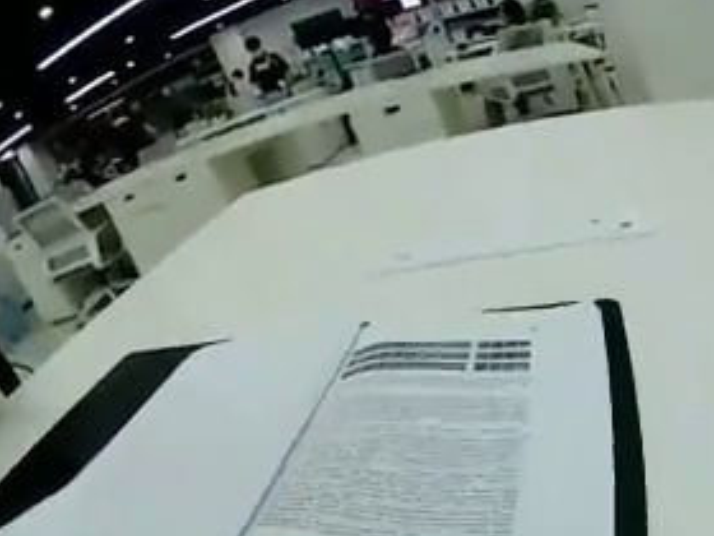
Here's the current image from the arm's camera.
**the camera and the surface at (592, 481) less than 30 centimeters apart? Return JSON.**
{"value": true}

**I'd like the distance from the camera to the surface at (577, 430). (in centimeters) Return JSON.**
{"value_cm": 25.6}

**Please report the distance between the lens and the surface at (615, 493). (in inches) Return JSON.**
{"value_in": 8.4}

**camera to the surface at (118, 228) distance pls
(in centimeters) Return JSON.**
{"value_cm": 285.2}

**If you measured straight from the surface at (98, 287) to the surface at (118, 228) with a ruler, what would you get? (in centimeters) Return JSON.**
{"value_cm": 61.3}

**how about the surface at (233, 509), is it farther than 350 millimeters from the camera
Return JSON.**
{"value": false}

